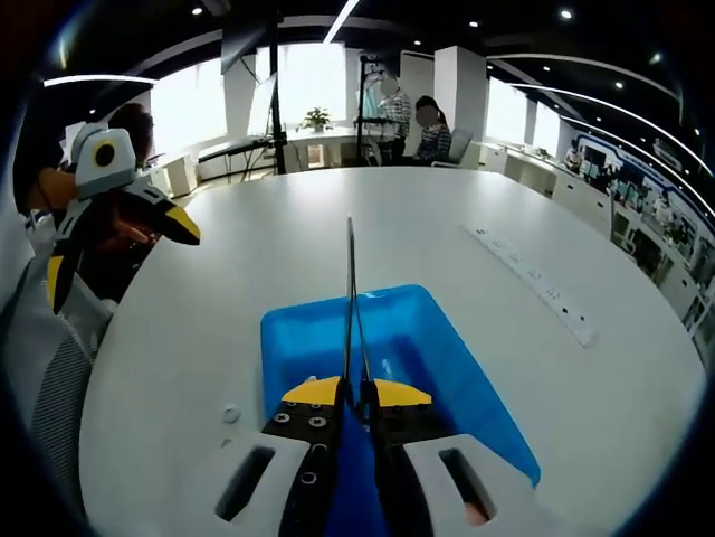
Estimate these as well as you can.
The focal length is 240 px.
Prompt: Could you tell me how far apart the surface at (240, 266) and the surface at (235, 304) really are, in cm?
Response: 7.2

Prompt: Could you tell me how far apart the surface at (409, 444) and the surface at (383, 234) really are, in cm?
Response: 31.3

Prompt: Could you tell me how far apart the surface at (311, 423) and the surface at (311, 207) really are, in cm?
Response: 41.3

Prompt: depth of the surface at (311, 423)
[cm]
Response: 6.6

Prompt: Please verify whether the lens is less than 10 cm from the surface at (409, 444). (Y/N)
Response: Y

